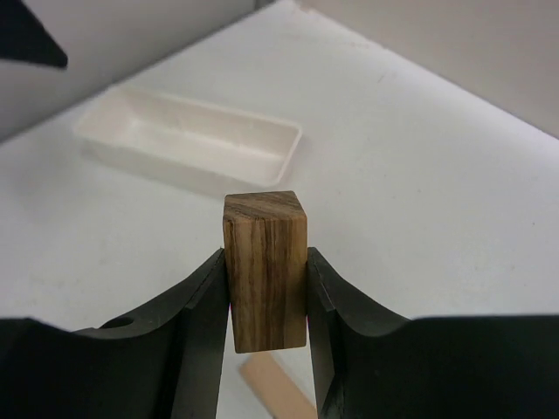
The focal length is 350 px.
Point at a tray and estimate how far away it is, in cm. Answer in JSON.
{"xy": [105, 120], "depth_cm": 46.6}
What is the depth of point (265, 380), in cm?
30.9
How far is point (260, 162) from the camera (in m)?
0.452
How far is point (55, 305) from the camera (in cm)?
36.5
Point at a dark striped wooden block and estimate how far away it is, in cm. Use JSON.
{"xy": [265, 271], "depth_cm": 13.0}
